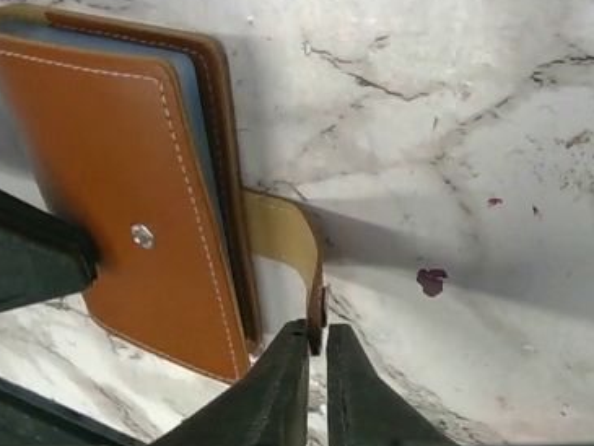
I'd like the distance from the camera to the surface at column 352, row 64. 13.9 centimetres
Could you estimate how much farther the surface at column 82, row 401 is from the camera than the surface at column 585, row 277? 18.2 centimetres
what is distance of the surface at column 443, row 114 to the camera 13.4 centimetres
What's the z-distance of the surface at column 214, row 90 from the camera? 15.7 centimetres
